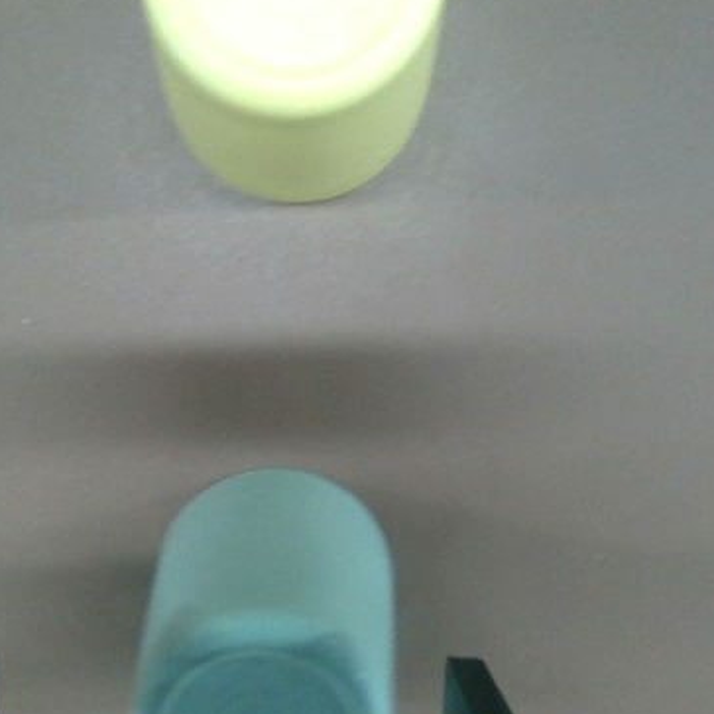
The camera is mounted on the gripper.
- How big is the sideways gap from the hand to the sage green cup at x=270, y=681, and which way in inches? Reply in plain English.
- Around 0.4 in to the right.
- Give me the range from the camera to the sage green cup at x=270, y=681. Give it in inches. Reply in plain English.
- Approximately 6.2 in.
